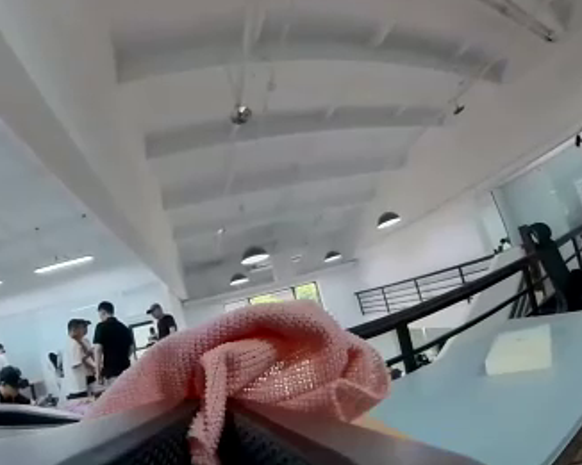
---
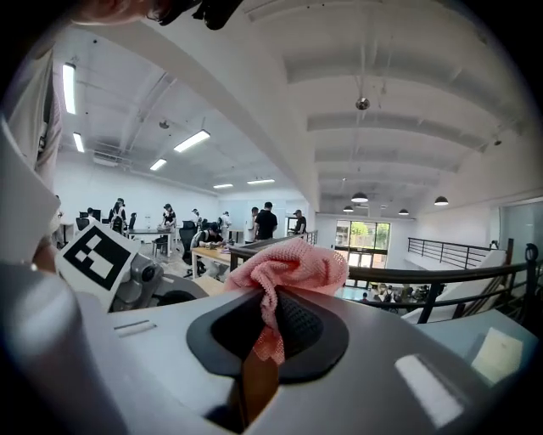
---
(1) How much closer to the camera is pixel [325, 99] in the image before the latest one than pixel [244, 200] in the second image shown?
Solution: 8.1 feet
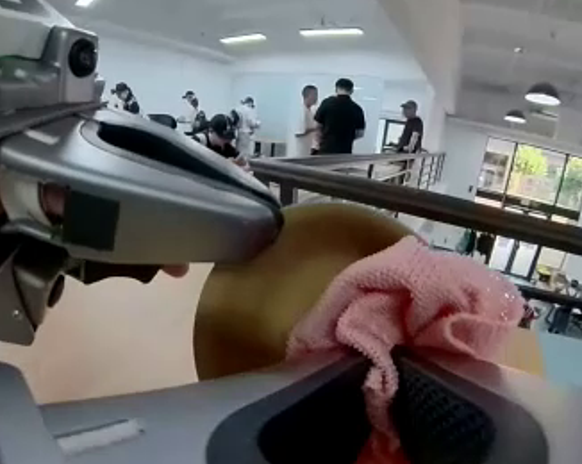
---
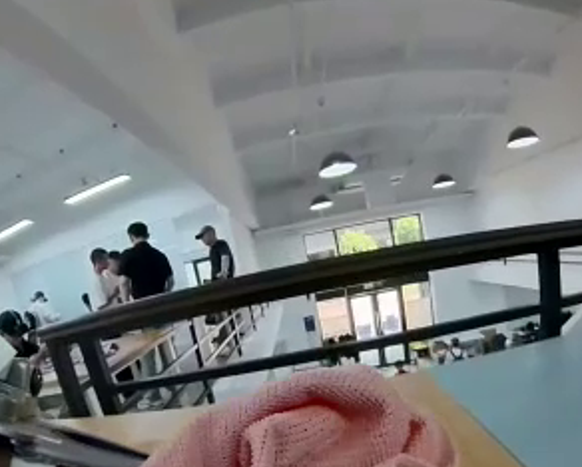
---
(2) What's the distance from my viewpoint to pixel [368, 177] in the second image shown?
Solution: 15.0 feet
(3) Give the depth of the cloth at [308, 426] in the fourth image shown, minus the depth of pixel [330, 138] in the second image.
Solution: -10.3 feet
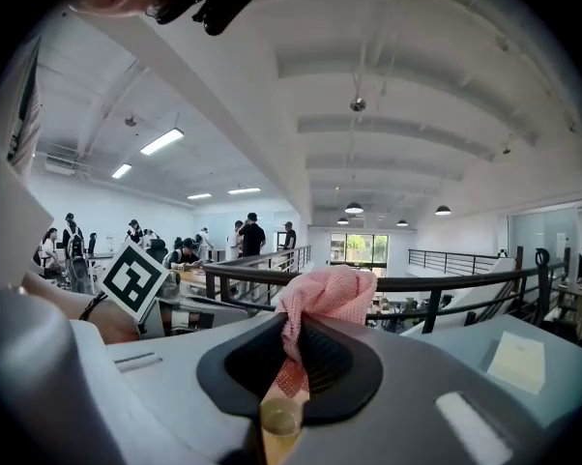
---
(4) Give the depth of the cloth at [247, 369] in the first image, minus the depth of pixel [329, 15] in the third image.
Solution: -14.9 feet
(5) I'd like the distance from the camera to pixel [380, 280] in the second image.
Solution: 2.0 feet
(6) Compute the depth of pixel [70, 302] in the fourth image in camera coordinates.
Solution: 17.1 feet
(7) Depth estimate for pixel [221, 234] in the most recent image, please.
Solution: 20.4 feet
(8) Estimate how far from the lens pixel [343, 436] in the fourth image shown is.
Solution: 0.3 feet
